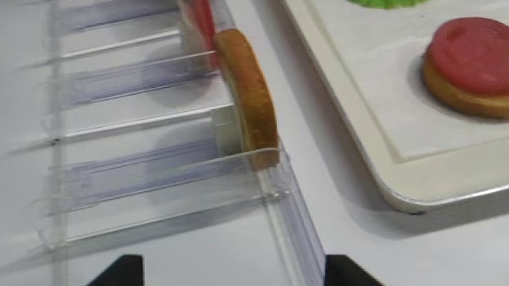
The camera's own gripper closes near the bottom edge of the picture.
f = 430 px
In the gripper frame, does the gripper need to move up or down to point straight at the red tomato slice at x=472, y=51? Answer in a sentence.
In gripper coordinates, the vertical direction toward the red tomato slice at x=472, y=51 is up.

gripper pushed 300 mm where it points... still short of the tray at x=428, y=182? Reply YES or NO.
NO

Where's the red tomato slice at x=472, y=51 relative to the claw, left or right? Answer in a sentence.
Compared with the jaws, the red tomato slice at x=472, y=51 is off to the right.

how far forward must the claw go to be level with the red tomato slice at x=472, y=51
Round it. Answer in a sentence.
Along the tool axis, the red tomato slice at x=472, y=51 sits beyond the tool tip by 0.27 m.

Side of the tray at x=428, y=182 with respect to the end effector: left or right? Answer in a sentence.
Compared with the jaws, the tray at x=428, y=182 is off to the right.

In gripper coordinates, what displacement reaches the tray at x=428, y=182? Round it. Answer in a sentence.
Using the gripper's own axes, the move from the fingertips to the tray at x=428, y=182 is 0.14 m to the right, 0.05 m down and 0.20 m forward.

